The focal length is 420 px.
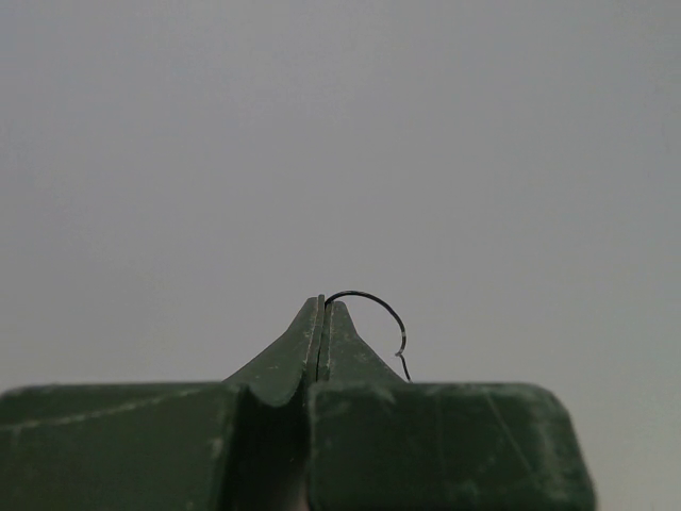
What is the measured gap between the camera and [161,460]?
30 millimetres

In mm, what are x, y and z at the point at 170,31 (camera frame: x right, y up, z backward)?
(-98, 130, -233)

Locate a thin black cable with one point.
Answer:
(376, 299)

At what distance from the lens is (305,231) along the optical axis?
0.278 m

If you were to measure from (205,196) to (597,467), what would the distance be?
1.378 feet

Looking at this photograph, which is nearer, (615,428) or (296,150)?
(296,150)

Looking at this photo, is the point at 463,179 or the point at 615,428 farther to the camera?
the point at 615,428

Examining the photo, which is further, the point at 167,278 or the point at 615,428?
the point at 615,428

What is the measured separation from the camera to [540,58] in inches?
10.54

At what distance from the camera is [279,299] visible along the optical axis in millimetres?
289

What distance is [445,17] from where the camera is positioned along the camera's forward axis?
0.252 metres

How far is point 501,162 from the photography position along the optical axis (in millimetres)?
285

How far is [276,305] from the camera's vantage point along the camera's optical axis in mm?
290

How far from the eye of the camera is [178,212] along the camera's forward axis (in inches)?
10.33

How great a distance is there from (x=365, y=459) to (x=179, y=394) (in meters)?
0.016

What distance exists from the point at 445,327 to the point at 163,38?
26.5 centimetres

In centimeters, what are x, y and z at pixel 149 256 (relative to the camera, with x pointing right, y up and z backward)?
(-12.5, 0.3, -26.7)

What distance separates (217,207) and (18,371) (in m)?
0.174
